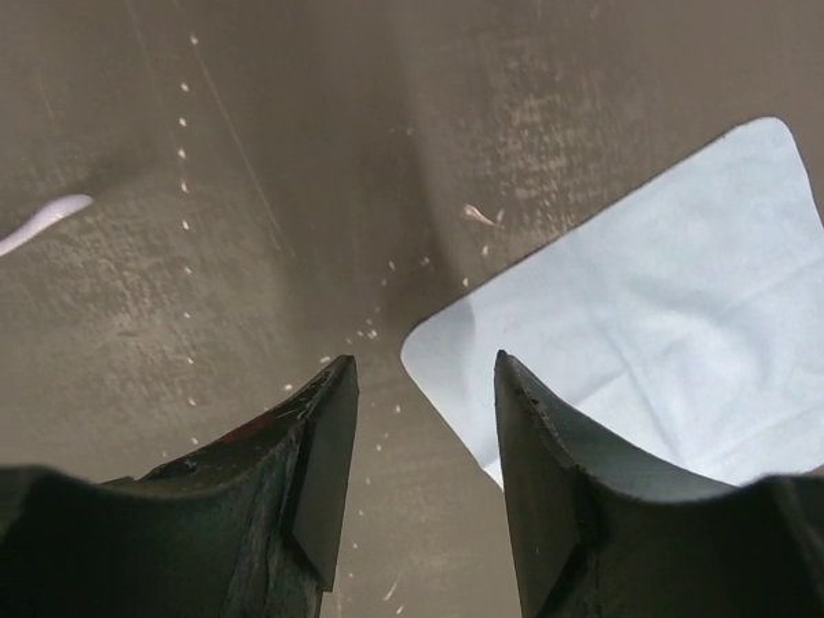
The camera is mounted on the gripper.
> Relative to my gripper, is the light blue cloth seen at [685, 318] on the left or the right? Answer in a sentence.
Measured against the claw, the light blue cloth seen at [685, 318] lies right.
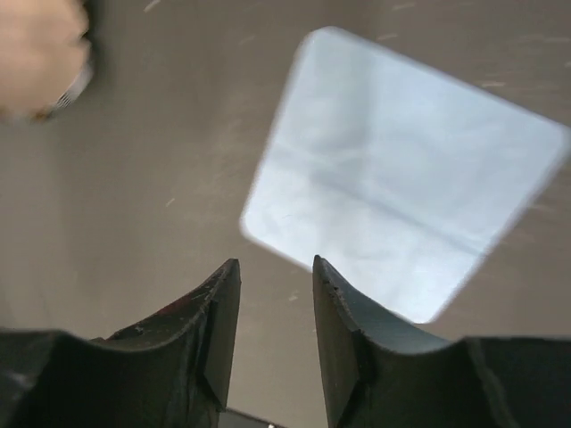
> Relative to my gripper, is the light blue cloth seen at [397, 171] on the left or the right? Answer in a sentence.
Measured against the claw, the light blue cloth seen at [397, 171] lies right.
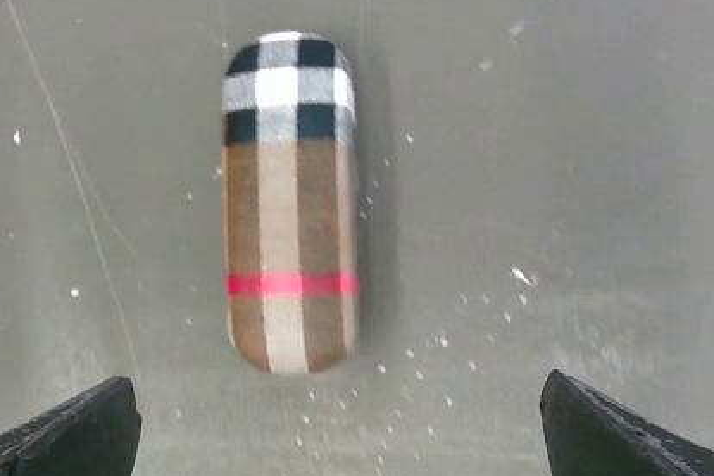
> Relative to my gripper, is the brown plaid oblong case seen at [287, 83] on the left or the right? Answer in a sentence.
Measured against the claw, the brown plaid oblong case seen at [287, 83] lies left.
